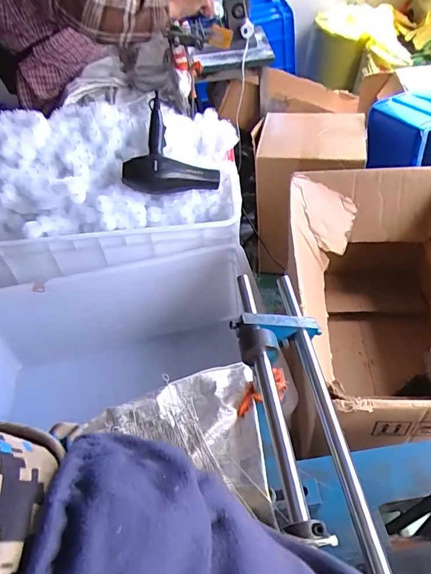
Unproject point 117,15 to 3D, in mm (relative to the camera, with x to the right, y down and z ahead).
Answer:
(-231, -643, 1019)

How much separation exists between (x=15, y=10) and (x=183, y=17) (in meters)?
0.49

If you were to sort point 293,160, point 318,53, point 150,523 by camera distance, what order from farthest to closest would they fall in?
point 318,53
point 293,160
point 150,523

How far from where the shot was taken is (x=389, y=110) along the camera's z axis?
1293 mm

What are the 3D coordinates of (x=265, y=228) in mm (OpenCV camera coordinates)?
(162, -190, 1394)

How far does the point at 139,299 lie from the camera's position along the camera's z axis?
1016 millimetres

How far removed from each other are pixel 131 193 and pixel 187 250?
185mm

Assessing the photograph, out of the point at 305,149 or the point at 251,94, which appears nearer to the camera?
the point at 305,149

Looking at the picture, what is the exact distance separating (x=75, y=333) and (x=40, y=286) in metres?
0.19

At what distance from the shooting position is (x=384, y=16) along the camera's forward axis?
86.64 inches

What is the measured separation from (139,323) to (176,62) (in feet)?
2.44

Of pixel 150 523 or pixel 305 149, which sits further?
pixel 305 149

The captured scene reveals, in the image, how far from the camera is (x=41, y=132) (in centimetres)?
97.8

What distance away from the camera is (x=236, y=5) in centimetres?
145.3

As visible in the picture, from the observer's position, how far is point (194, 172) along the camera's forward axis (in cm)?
96.3

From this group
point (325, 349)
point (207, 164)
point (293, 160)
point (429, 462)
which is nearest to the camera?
point (429, 462)

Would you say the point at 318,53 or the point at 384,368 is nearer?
the point at 384,368

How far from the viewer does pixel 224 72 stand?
1.36 meters

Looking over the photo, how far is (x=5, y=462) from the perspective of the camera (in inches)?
6.60

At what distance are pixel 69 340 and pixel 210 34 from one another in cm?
92.1

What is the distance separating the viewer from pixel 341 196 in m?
0.89

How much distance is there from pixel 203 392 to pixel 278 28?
1.76m

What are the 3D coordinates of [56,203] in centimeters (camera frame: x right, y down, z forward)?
(-34.8, -18.2, 94.2)
